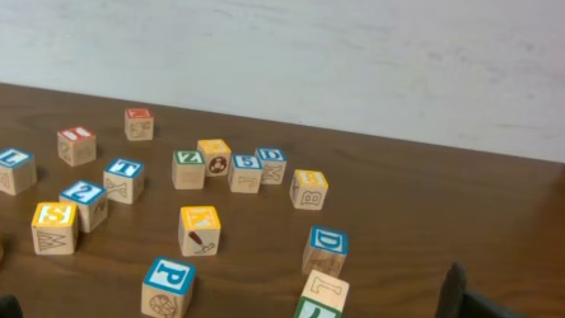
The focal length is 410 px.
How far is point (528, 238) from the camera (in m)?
0.454
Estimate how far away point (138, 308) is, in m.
0.295
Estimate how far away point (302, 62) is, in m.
0.575
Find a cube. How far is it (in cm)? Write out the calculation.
Position in the image: (169, 277)
Endpoints: (142, 283), (191, 296)
Apparent size = sqrt((191 - 142)^2 + (296 - 283)^2) = 51 px
Real size ≈ 3.4 cm
Depth = focal length * real size / apparent size = 410 * 3.4 / 51 = 27.3 cm
